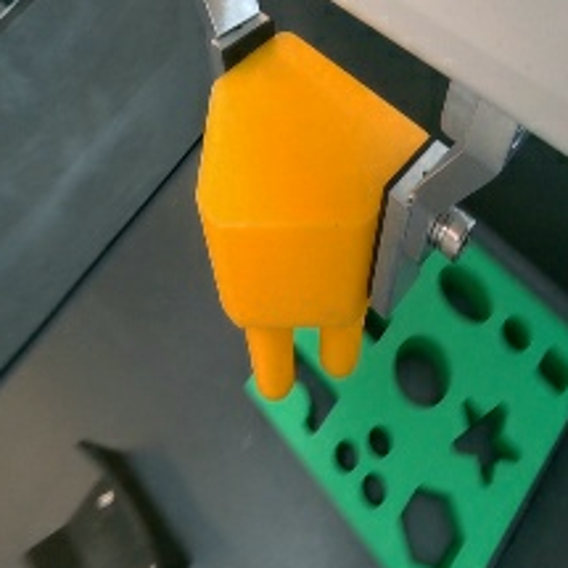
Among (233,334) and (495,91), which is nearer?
(495,91)

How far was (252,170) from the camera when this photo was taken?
0.12 m

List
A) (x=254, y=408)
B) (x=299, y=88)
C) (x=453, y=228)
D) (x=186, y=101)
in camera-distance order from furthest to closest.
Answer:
(x=186, y=101) → (x=254, y=408) → (x=299, y=88) → (x=453, y=228)

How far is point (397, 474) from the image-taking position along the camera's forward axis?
13.98 inches

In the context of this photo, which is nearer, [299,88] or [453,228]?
[453,228]

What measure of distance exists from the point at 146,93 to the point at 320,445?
1.286 ft

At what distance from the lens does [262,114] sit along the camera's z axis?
128 mm

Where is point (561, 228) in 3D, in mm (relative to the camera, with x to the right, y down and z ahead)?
(270, -41, 390)

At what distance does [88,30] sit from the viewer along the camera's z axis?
0.50 meters

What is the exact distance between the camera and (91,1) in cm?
49.9

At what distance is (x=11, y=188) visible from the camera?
485 millimetres

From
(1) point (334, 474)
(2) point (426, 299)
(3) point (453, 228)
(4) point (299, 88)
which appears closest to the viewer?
(3) point (453, 228)

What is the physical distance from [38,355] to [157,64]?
1.012ft

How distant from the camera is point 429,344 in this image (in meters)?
0.40

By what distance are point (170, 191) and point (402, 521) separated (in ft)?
1.33

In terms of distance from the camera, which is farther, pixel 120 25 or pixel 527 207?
pixel 120 25

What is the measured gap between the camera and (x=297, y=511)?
15.98 inches

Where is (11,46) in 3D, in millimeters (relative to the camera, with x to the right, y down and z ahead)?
(-308, -202, 474)

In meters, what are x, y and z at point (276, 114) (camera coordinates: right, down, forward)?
(-0.002, -0.039, 0.128)

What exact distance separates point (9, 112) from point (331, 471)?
46.3cm

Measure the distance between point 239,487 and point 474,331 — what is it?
0.852 ft

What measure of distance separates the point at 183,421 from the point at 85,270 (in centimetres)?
20.0

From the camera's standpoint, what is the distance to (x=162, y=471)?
0.44 meters
